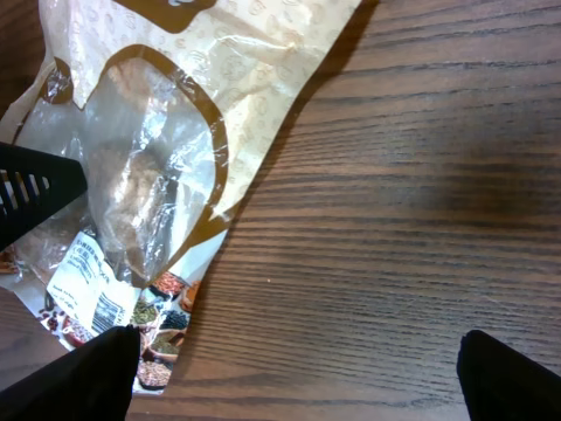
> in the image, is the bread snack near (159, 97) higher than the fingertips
Yes
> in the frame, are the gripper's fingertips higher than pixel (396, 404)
Yes
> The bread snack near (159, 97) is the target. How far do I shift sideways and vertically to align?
5.7 cm left / 4.9 cm up
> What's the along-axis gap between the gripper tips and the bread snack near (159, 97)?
Approximately 8.4 cm
